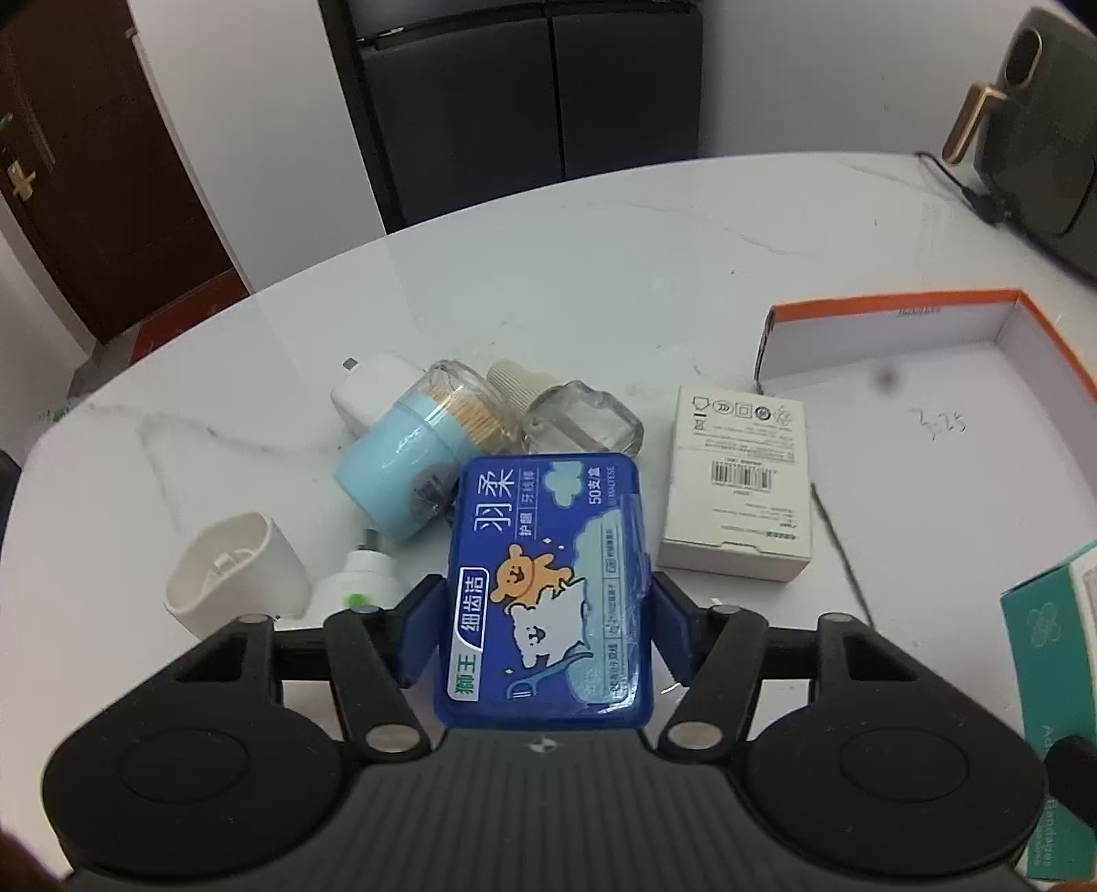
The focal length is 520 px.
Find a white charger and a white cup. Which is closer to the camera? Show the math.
White charger: pixel (371, 394), depth ≈ 22.7 cm
White cup: pixel (234, 577), depth ≈ 14.6 cm
Compare the depths: 14.6 < 22.7
Closer to the camera: white cup
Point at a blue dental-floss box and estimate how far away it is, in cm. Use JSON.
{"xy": [549, 591], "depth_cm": 13.6}
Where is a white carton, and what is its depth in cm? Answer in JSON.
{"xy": [741, 494], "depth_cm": 18.6}
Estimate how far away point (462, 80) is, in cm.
82.6
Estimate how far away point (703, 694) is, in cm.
7.1
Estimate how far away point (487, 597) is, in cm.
13.7
